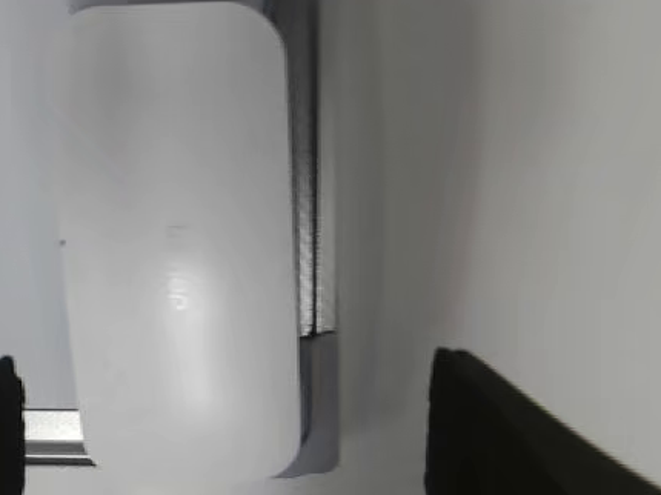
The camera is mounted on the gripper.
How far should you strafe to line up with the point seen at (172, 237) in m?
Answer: 0.012 left
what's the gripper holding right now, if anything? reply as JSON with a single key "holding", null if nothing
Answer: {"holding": null}
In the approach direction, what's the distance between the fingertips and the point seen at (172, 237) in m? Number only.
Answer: 0.094
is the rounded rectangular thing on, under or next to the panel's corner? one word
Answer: On
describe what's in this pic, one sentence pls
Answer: A white, round-cornered rectangular object lies over the corner of a pale panel with metallic edging and grey corner pieces, on a light surface, with dark gripper fingers at the frame edges.
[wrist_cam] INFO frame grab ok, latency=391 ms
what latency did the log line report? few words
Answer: 391 ms
